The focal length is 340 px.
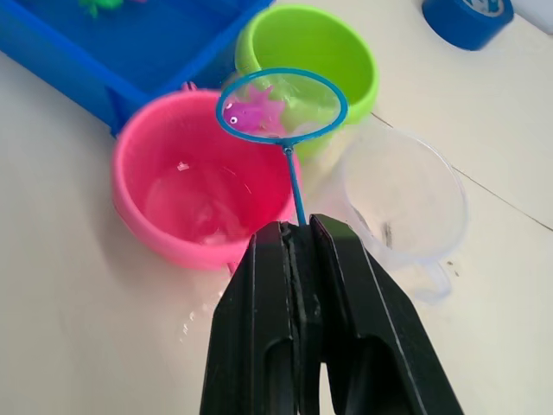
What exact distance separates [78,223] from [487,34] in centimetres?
58.2

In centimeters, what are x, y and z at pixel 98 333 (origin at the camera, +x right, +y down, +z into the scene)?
(-12.4, 8.9, 23.2)

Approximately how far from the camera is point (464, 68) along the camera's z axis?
480 millimetres

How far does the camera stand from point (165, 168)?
0.261 m

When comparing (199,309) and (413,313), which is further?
(199,309)

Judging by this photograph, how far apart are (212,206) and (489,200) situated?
317 millimetres

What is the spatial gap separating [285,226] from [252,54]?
0.194 meters

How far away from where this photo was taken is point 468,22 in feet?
1.592

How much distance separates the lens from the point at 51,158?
271 mm

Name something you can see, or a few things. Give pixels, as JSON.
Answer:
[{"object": "net", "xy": [282, 105]}]

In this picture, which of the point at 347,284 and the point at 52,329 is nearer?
the point at 347,284

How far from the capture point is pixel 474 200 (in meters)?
0.378

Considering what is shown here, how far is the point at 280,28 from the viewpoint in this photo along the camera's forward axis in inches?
11.02

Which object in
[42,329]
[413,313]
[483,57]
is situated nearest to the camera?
[413,313]

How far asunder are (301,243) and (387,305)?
0.081 ft

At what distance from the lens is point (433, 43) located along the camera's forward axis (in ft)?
1.581

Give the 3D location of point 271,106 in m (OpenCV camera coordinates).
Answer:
(-0.003, -0.058, 0.203)

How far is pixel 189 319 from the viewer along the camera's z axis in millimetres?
251
